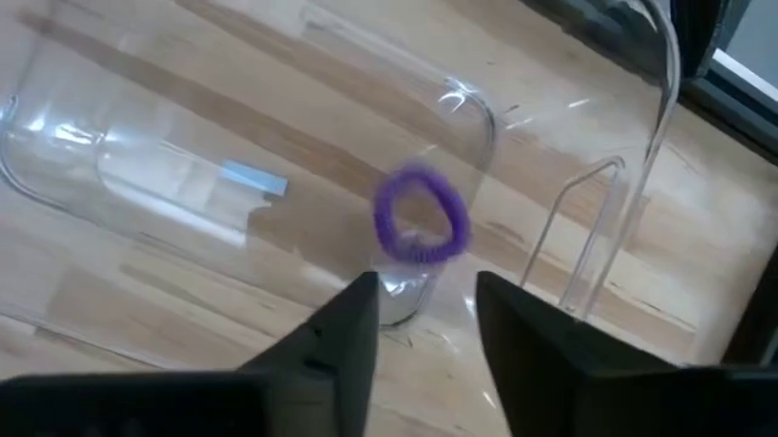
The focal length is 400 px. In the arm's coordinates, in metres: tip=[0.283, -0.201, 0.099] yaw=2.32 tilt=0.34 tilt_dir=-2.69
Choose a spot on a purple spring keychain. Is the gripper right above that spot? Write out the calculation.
Purple spring keychain: at (409, 253)
Spot straight below the gripper: (392, 246)
Offset right in the picture ≈ 0.009 m
Offset up in the picture ≈ -0.004 m
Picture right, in the arm's axes = (cos(yaw), sin(yaw)) = (cos(2.32), sin(2.32)) = (-0.681, 0.732)
Picture up, in the arm's axes = (-sin(yaw), cos(yaw)) = (-0.732, -0.681)
Move = offset right * picture right + offset up * picture up = 0.009 * (-0.681, 0.732) + (-0.004) * (-0.732, -0.681) = (-0.003, 0.009) m
Goal = tip + move = (0.283, -0.201) + (-0.003, 0.009) = (0.280, -0.192) m
Distance to move = sqrt((-0.003)^2 + 0.009^2) = 0.009 m
Lined up (within 0.02 m)? 0.009 < 0.02, so yes
